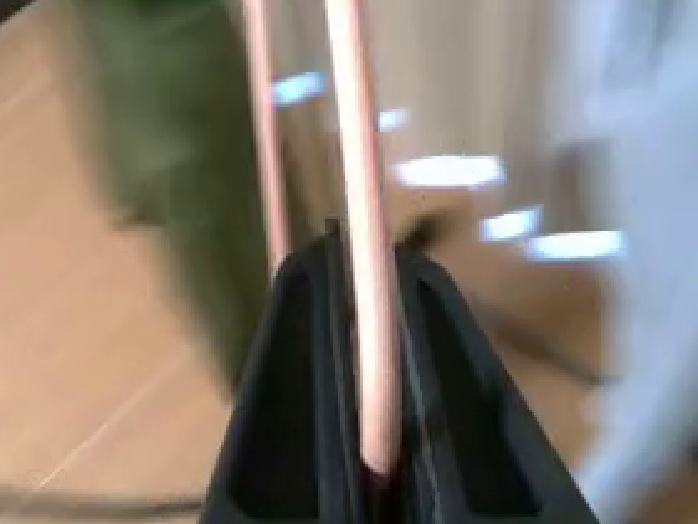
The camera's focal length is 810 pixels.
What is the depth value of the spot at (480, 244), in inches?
Approximately 50.0 in.
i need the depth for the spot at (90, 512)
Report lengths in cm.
About 115.6 cm.
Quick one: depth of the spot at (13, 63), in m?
Depth: 1.724 m.
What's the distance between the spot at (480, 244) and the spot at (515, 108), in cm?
It comes to 24.8 cm.
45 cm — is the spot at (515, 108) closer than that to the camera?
No
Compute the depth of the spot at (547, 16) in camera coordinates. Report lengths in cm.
Approximately 94.9 cm.
